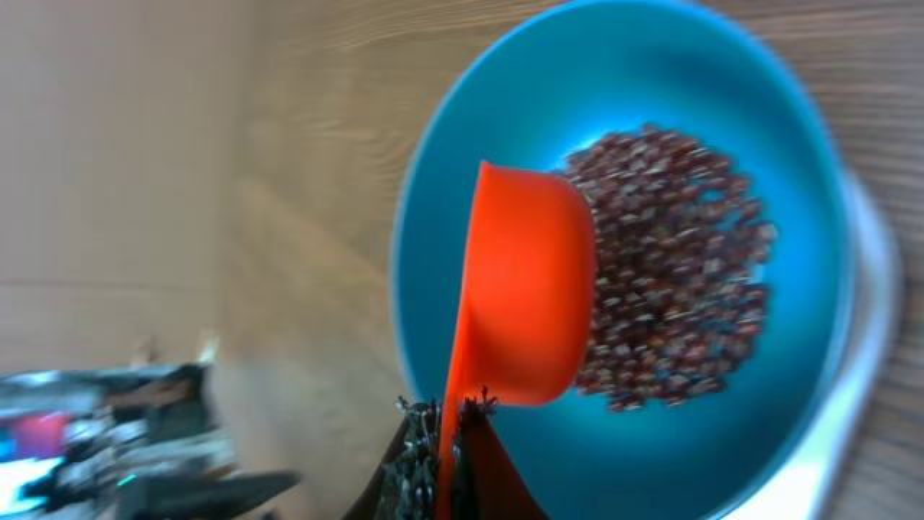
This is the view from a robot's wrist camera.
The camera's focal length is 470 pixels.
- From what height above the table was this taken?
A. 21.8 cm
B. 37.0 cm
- A
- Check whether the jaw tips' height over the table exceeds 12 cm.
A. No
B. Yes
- B
